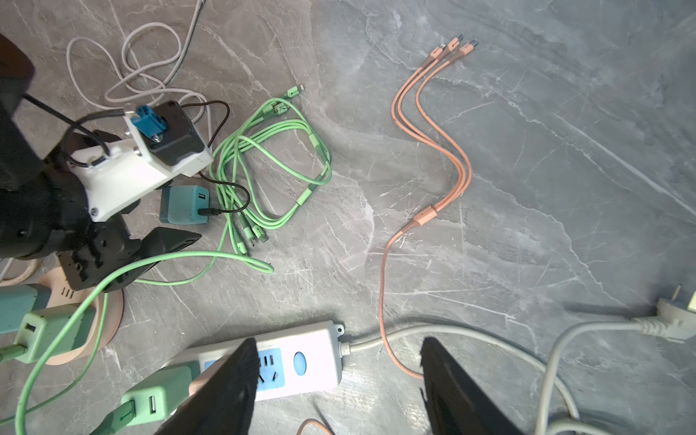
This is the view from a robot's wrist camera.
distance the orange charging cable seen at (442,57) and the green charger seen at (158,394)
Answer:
The distance is about 16.8 in.
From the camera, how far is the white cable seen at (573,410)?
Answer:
It's 8.8 in away.
